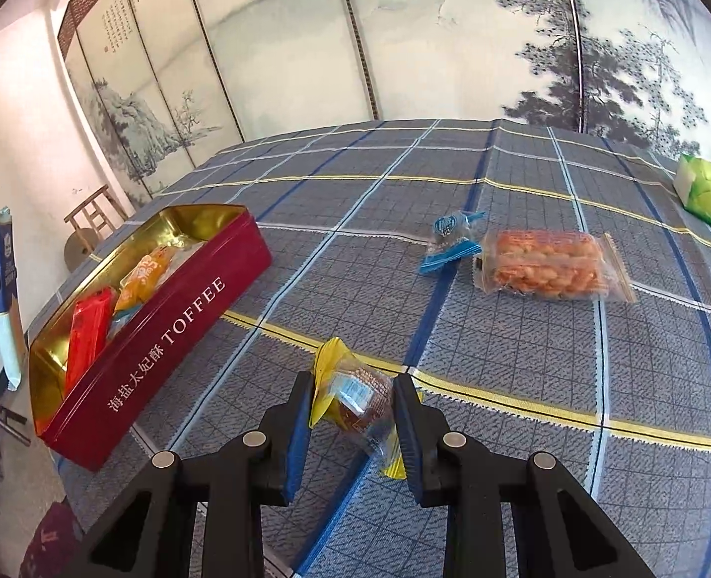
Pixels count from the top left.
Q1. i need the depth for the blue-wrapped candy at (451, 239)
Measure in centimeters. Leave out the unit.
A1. 18.4

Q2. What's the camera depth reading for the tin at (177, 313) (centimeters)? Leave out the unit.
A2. 17.4

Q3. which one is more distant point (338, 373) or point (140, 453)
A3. point (140, 453)

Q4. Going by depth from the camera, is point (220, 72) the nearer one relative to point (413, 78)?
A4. No

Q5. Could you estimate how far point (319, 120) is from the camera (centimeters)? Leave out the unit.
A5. 74.8

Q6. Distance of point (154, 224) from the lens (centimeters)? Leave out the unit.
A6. 28.9

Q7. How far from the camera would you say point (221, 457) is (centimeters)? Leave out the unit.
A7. 6.5

